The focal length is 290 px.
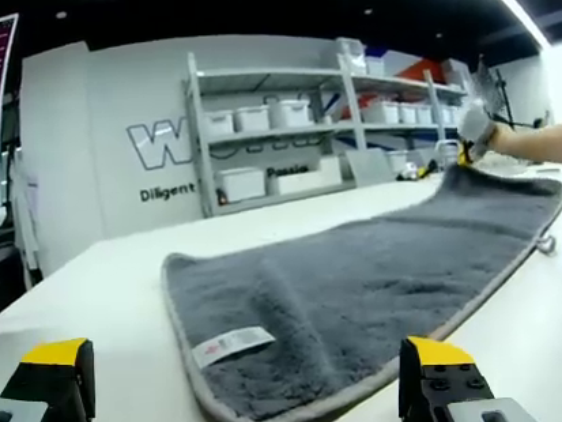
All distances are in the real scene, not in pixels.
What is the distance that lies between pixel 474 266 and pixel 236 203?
224.3 centimetres

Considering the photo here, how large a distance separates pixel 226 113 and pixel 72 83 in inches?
60.94

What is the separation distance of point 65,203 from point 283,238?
94.83 inches

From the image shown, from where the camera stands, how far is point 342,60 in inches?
102.16

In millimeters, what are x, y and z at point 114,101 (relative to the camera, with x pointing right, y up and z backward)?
(-1595, 1100, -2343)

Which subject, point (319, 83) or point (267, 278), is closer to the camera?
point (267, 278)

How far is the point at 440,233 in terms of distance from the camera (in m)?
0.358

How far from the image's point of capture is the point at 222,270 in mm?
350

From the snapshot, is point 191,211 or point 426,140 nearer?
point 191,211

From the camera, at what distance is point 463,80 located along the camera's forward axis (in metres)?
4.060

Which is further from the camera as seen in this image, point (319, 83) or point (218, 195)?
point (319, 83)

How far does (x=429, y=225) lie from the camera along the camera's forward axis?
413 millimetres

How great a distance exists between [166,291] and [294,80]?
2.885m

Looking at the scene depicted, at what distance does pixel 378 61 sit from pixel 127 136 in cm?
292.1

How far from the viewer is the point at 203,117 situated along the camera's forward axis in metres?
2.267

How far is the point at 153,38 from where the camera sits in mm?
2453

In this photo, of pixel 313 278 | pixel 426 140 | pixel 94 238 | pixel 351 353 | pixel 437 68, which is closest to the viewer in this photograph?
pixel 351 353

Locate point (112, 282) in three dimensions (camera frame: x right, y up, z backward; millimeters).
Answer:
(-248, -107, -366)

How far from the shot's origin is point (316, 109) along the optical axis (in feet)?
10.672

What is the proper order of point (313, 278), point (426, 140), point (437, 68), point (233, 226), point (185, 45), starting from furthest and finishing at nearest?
point (437, 68), point (426, 140), point (185, 45), point (233, 226), point (313, 278)

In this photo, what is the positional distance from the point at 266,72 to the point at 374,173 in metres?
1.314

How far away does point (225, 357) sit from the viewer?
6.31 inches

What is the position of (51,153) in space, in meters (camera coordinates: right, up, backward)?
(-2.024, 0.541, -1.930)
